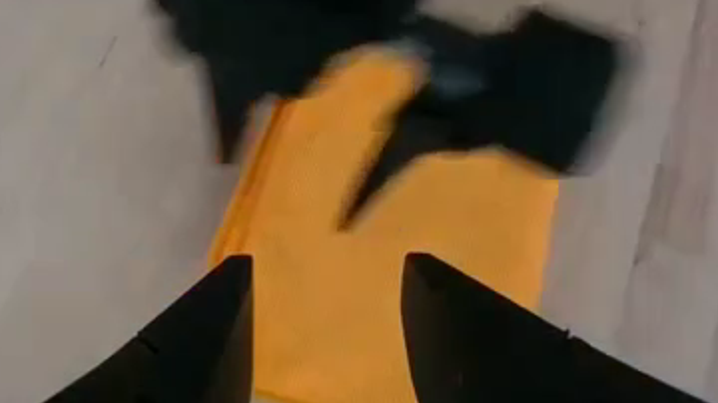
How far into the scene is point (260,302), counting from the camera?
30.8 cm

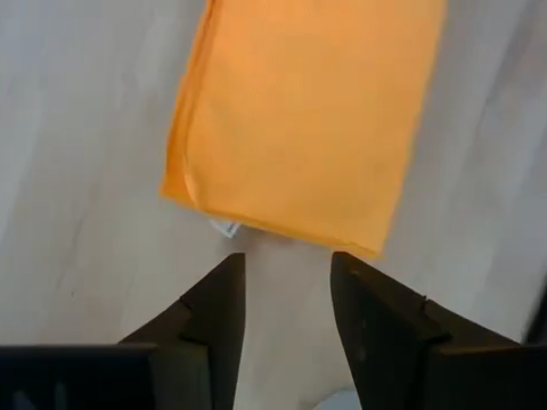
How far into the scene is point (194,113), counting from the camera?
24.2 cm

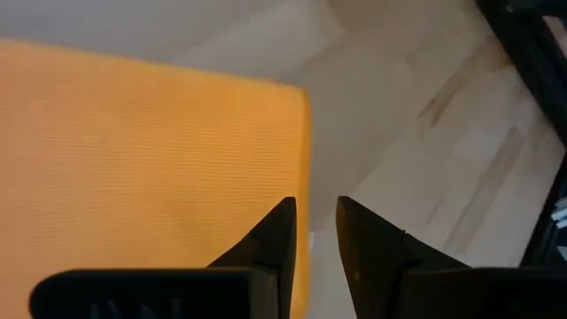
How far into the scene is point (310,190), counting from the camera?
20.1 cm

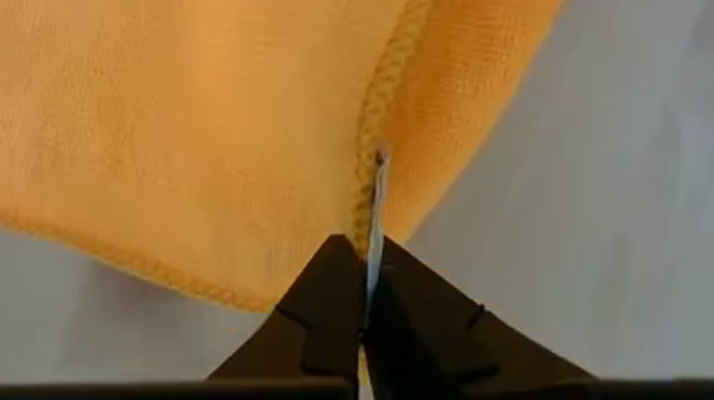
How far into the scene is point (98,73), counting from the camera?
14.2 cm

